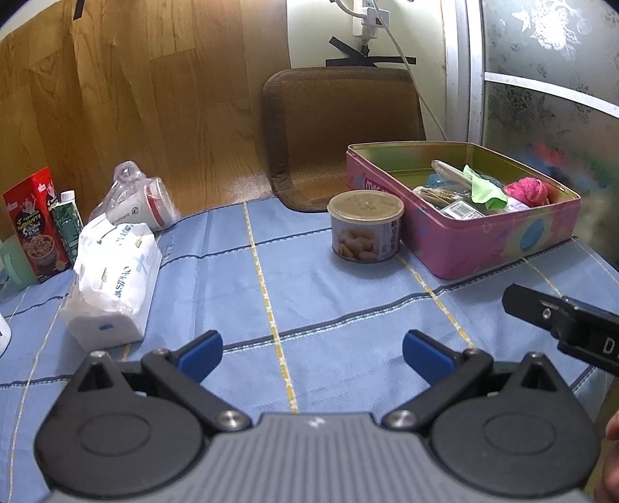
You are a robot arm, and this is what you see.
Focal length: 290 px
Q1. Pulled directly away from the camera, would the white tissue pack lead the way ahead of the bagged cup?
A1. no

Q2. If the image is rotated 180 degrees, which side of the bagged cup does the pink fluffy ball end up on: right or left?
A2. left

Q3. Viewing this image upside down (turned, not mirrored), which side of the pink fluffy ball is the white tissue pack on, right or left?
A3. right

